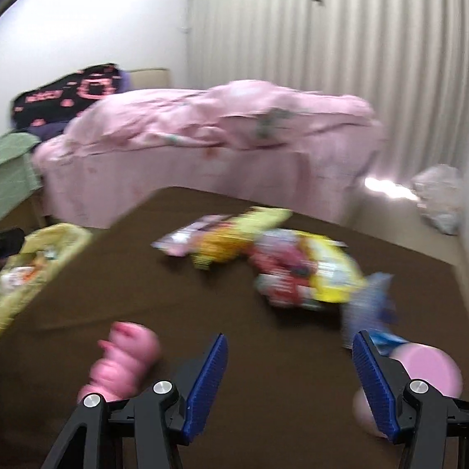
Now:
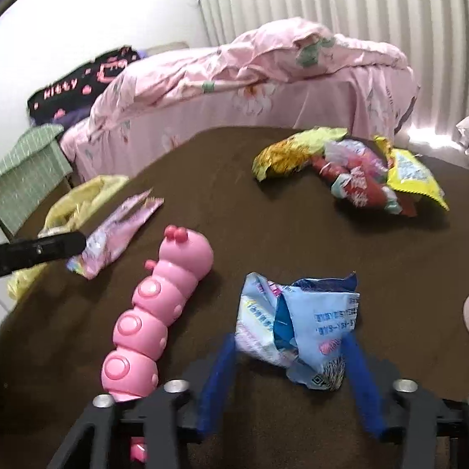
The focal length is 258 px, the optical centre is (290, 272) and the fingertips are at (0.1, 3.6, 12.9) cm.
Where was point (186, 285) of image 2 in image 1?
[139, 371]
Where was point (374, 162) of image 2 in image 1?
[302, 258]
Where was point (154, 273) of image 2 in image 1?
[108, 357]
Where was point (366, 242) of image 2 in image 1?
[284, 336]
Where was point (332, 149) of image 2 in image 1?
[266, 240]
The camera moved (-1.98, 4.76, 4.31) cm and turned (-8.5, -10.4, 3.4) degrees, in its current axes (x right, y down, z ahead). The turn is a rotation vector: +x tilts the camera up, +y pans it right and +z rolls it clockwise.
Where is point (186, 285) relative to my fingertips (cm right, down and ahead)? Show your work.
Same point in image 1: (139, 371)
Lens distortion: too large to triangulate
Depth by eye ≈ 14.5 cm
Right of the camera ≈ -6.2 cm
Down from the camera ≈ 0.8 cm
From the fingertips = (right, down, depth) − fingertips = (-6.2, 0.8, 14.5) − (0.1, 3.6, 12.9) = (-6.3, -2.8, 1.6) cm
Between the fingers? no
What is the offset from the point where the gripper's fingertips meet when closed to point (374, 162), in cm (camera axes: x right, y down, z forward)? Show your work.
Same point in image 1: (302, 258)
Lens distortion: too large to triangulate
Depth by eye ≈ 22.3 cm
Right of the camera ≈ 8.1 cm
Down from the camera ≈ -10.6 cm
From the fingertips = (right, down, depth) − fingertips = (8.1, -10.6, 22.3) − (0.1, 3.6, 12.9) = (8.0, -14.2, 9.4) cm
Between the fingers? no
